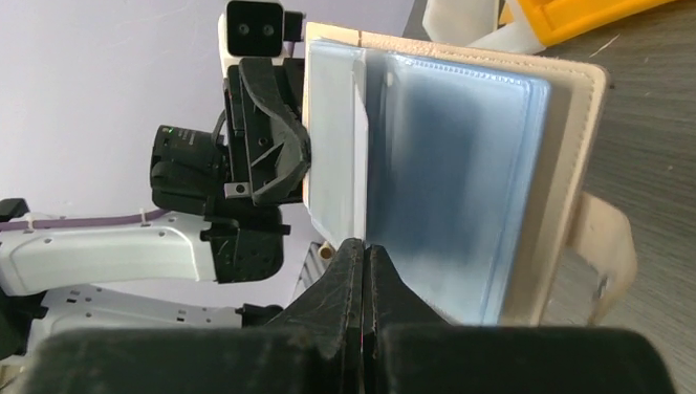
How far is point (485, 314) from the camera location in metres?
0.149

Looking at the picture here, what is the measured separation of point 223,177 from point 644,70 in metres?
0.316

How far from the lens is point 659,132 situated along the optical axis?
257 millimetres

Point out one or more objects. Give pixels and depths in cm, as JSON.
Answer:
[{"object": "bluish pockets", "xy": [452, 188], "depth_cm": 15.2}, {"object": "light credit card", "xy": [335, 147], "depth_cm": 21.0}, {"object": "beige cover", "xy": [569, 156], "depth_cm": 12.3}]

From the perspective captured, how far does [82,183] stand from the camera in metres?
0.729

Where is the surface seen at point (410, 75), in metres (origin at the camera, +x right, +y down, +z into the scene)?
(0.022, -0.043, 0.158)

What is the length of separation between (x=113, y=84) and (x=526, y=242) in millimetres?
715

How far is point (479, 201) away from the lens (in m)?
0.144

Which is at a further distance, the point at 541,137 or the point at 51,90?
the point at 51,90

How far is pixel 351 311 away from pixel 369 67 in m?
0.113

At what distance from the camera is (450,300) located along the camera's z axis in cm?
16.1

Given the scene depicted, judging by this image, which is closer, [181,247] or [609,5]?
[609,5]

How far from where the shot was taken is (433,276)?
16.5 cm

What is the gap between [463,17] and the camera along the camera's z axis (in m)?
0.433

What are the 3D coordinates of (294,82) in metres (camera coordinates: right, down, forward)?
(-0.036, -0.078, 0.312)

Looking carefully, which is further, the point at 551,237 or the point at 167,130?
the point at 167,130

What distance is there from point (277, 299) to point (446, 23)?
62.1 centimetres

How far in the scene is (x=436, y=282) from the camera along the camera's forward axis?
0.542ft
